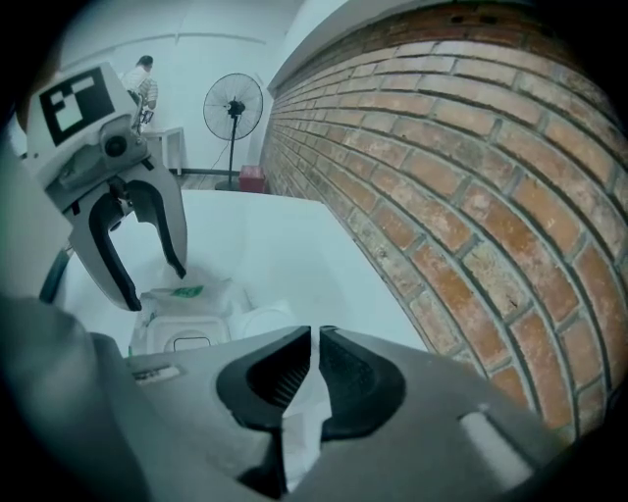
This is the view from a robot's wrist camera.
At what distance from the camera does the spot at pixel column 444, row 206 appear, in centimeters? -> ~18.6 centimeters
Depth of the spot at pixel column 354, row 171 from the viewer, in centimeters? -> ~35.4 centimeters
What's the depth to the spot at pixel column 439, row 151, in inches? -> ~7.0 inches
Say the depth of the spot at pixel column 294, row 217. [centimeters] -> ~36.1 centimeters
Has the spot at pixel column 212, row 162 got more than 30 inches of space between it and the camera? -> yes
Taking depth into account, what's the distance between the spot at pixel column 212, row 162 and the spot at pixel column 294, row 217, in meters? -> ~2.205 meters
